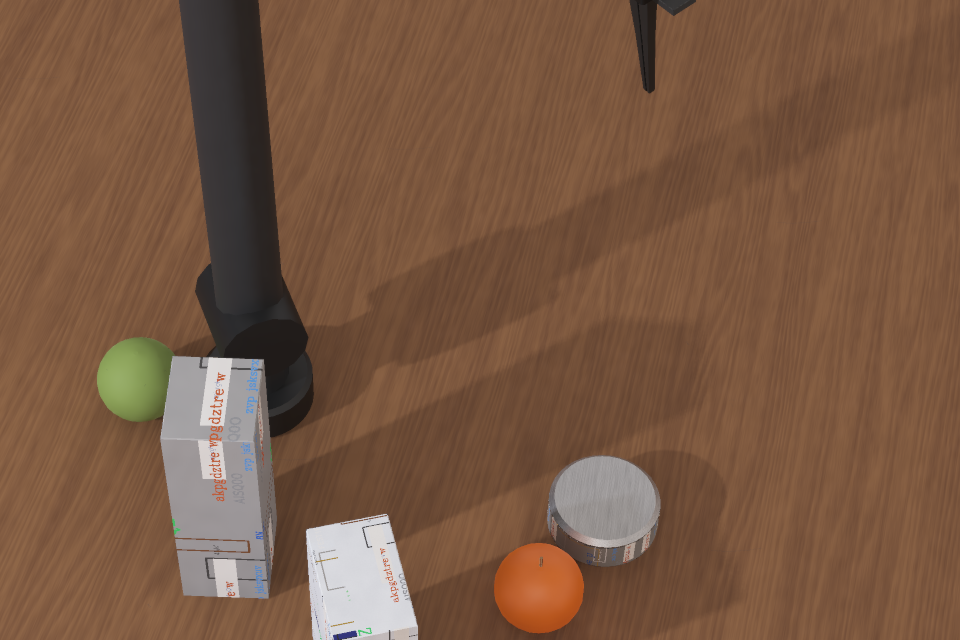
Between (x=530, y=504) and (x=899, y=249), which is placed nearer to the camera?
(x=530, y=504)

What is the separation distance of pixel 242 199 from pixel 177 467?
0.193m

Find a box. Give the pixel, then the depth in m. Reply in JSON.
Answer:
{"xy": [220, 475], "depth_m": 1.501}

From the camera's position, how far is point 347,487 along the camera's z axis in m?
1.690

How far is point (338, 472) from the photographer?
1.699 metres

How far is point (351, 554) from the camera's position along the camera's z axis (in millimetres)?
1482

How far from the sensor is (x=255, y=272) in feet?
5.207

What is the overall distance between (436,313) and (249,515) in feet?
1.073

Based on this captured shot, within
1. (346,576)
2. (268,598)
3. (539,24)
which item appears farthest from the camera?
(539,24)

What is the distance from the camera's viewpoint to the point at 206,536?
1.561 meters

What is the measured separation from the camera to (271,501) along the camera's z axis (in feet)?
5.303

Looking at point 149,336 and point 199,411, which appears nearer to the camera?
point 199,411

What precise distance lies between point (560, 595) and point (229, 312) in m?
0.324

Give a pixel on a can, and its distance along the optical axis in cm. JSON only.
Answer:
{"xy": [603, 510], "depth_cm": 164.1}

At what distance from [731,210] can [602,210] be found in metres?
0.112

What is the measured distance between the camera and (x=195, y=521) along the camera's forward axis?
1.546 meters

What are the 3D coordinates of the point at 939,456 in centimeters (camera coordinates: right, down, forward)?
(36.5, 10.8, 172.4)

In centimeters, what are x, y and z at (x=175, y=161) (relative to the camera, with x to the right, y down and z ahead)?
(-26.7, -13.9, 190.5)

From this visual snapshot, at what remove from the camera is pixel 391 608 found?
145.5 cm
